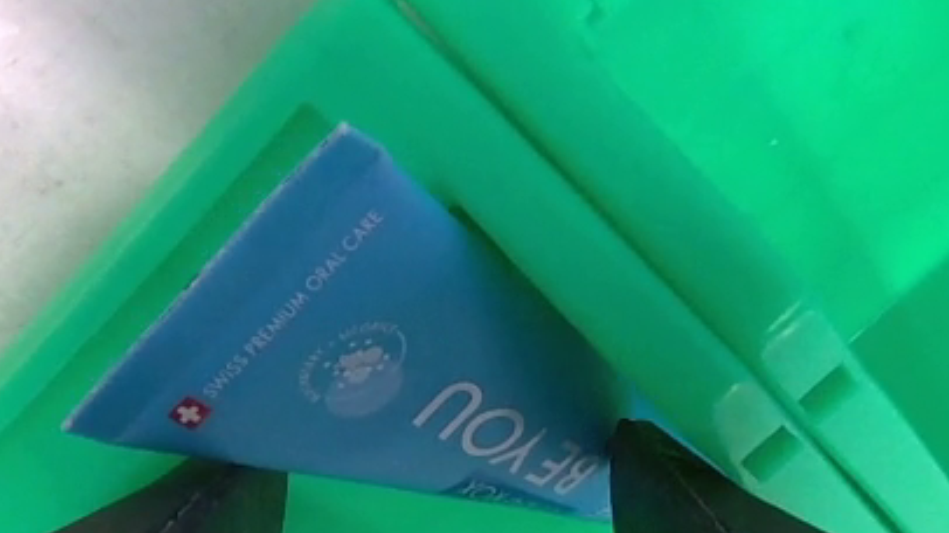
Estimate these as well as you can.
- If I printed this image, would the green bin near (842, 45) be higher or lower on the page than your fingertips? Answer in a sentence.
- In the image, the green bin near (842, 45) appears higher than the fingertips.
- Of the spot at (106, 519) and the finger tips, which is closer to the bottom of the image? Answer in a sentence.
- The spot at (106, 519) is nearer the bottom of the image than the finger tips.
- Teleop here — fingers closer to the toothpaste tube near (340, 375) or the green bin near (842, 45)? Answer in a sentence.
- From the fingertips, the nearer of the toothpaste tube near (340, 375) and the green bin near (842, 45) is the toothpaste tube.
